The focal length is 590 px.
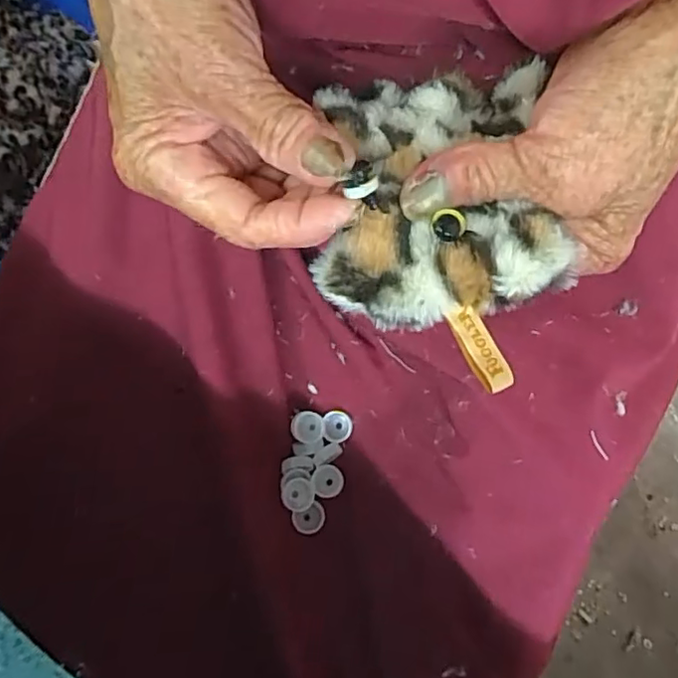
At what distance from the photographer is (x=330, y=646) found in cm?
29.0

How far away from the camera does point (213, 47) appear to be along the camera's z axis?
0.18 m

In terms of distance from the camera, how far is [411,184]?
205 millimetres

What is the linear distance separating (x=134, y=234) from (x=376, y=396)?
15.0 cm

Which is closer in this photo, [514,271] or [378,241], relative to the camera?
[514,271]

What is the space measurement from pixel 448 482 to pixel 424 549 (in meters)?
0.04

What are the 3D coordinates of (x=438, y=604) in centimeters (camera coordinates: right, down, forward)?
(4.7, 12.5, 27.9)

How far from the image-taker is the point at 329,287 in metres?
0.22

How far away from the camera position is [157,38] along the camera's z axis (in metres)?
0.19

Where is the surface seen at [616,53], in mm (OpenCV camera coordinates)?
(81, -83, 167)

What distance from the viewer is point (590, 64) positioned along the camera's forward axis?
0.567 feet

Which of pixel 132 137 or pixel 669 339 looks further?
pixel 669 339

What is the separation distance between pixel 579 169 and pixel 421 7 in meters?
0.08

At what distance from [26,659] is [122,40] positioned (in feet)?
0.58

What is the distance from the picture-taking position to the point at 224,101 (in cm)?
19.3

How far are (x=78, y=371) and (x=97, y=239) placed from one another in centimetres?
6.9

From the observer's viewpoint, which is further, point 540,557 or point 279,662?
point 279,662

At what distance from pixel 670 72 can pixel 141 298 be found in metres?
0.25

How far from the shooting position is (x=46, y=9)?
103.8 centimetres

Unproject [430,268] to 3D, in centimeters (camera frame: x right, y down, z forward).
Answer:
(3.2, -2.5, 20.4)

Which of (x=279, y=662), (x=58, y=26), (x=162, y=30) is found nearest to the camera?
(x=162, y=30)

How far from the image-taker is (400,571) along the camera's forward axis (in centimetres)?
29.2

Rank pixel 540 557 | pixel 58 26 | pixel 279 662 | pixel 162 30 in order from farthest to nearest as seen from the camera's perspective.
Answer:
pixel 58 26
pixel 279 662
pixel 540 557
pixel 162 30
